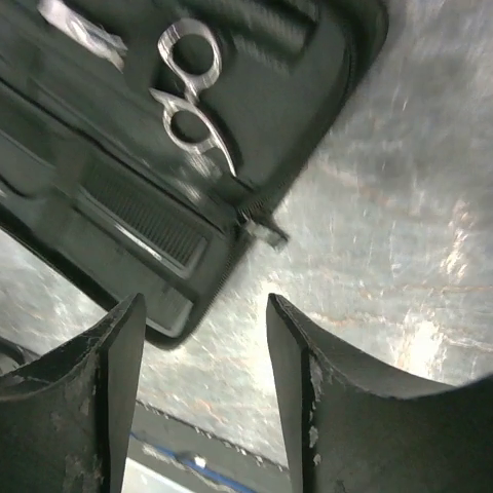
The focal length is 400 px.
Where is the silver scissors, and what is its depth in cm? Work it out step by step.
Position in the image: (183, 28)
Opposite edges: (179, 20), (196, 155)
Size in pixels = √((196 - 179)² + (155 - 20)²) = 136 px
Actual size ≈ 5.8 cm
Distance from the camera = focal length · actual size / size in pixels = 400 · 5.8 / 136 = 17.1 cm
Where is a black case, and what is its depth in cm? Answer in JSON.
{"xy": [47, 139], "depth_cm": 23.6}
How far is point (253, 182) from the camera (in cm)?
18.8
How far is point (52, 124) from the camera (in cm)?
22.9
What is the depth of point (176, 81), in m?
0.18
